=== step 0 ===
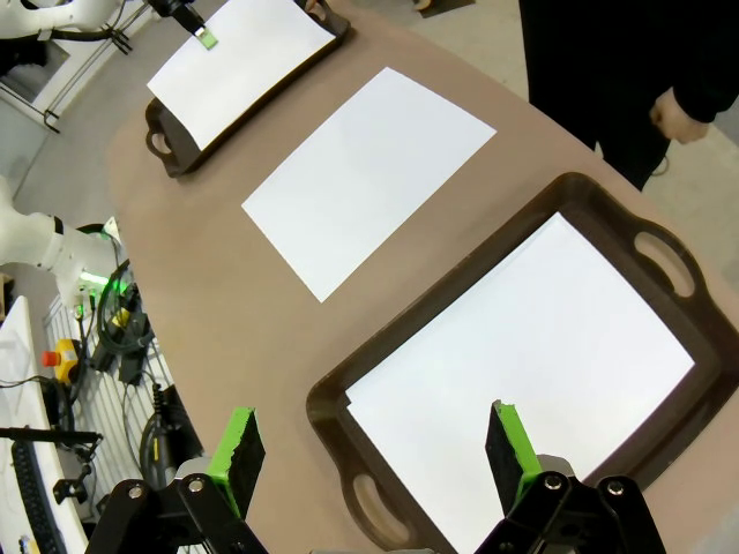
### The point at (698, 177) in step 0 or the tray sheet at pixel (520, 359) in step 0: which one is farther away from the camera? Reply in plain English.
The point at (698, 177) in step 0 is more distant.

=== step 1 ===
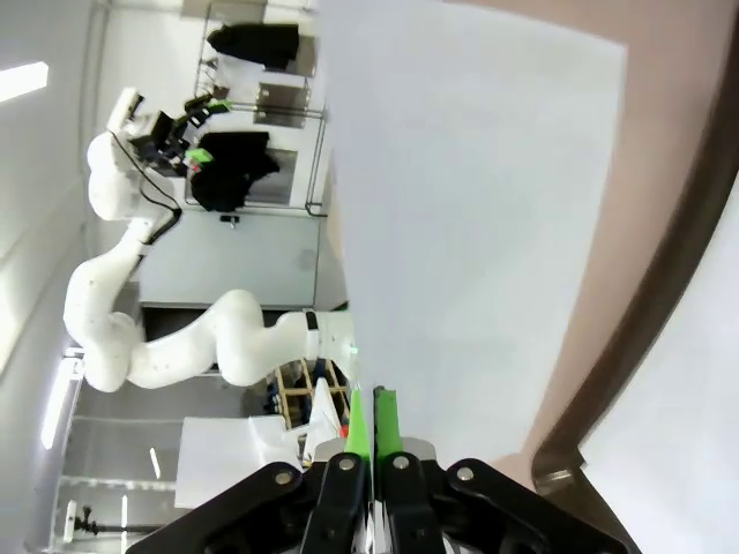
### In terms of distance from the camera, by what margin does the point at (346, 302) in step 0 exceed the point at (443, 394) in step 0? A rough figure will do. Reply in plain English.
Something like 7 cm.

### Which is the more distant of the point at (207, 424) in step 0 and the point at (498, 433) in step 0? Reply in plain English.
Looks like the point at (207, 424) in step 0.

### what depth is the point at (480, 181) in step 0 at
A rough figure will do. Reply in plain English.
Depth: 46 cm.

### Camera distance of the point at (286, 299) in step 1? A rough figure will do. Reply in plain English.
Its depth is about 496 cm.

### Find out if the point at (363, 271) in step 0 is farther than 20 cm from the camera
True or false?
true

